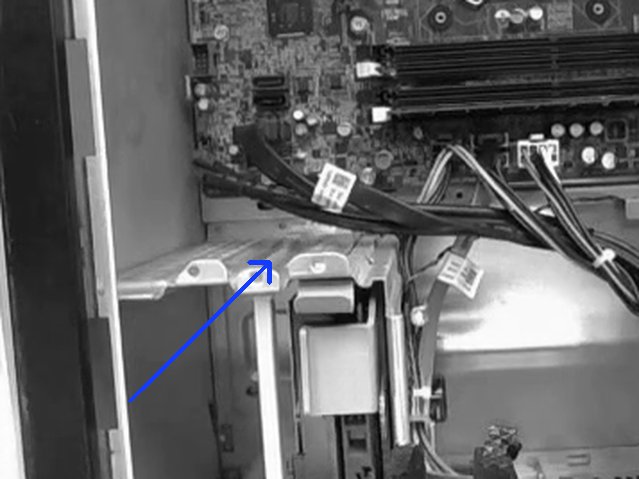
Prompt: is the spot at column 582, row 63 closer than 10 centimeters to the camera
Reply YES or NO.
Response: NO.

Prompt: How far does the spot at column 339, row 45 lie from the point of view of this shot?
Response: 33.3 centimeters.

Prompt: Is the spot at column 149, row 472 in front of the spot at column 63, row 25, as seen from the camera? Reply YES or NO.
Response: NO.

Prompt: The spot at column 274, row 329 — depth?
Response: 21.4 centimeters.

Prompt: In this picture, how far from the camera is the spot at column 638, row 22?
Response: 31.2 centimeters.

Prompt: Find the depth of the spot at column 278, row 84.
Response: 33.5 centimeters.

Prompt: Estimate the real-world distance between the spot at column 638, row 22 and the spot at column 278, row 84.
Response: 17.3 centimeters.

